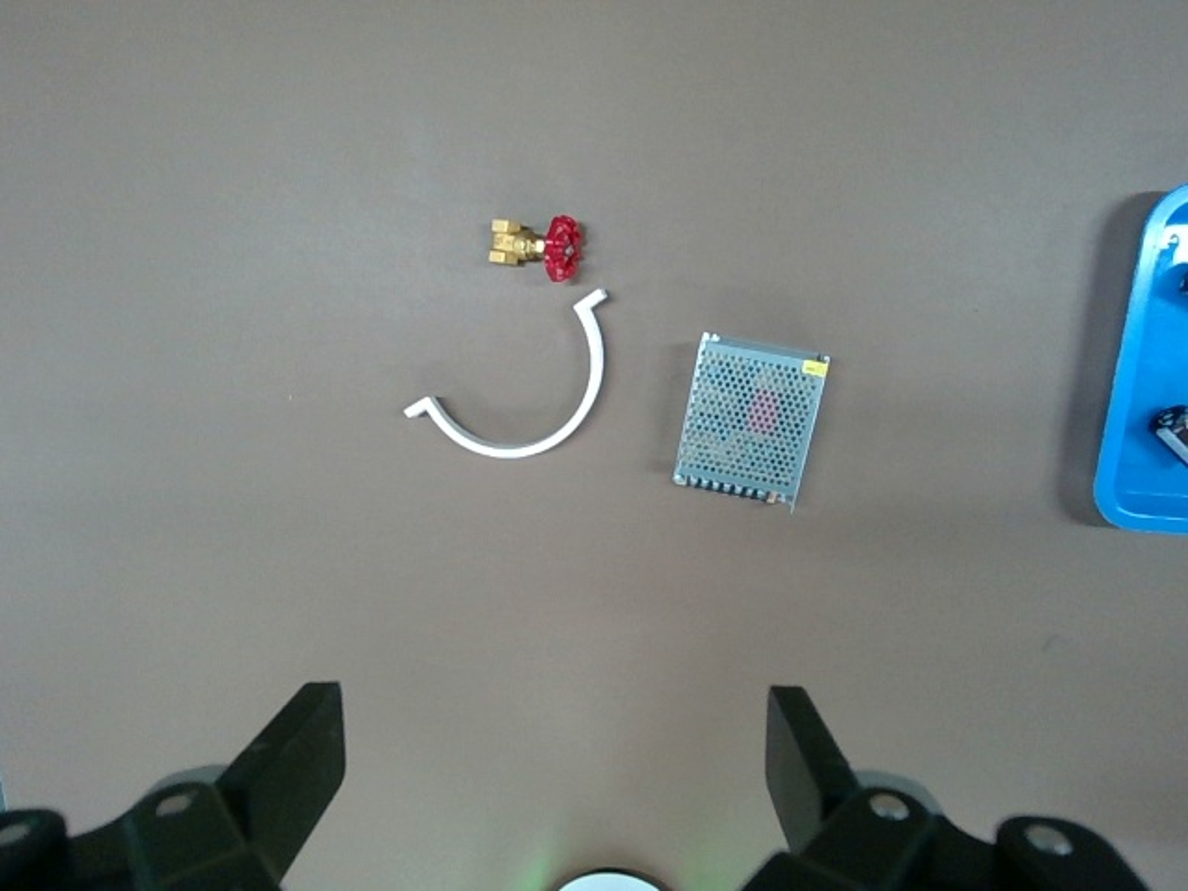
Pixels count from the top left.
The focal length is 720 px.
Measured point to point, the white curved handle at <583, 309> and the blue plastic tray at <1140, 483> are 478 millimeters apart.
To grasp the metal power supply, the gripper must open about 101 millimeters.
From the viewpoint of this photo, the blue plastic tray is 584 millimeters away.
